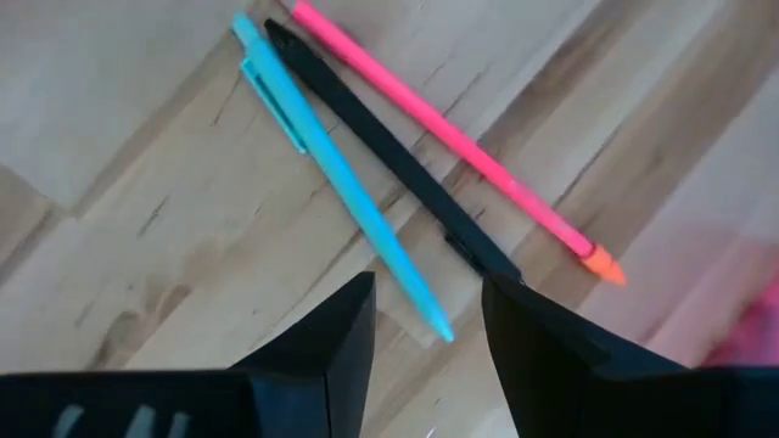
Laterally, the pink pencil lies away from the gripper tips by 8 cm right.
Of the black pen @ (469, 241) and the teal pen @ (263, 68), the one with less distance to the fingertips is the black pen.
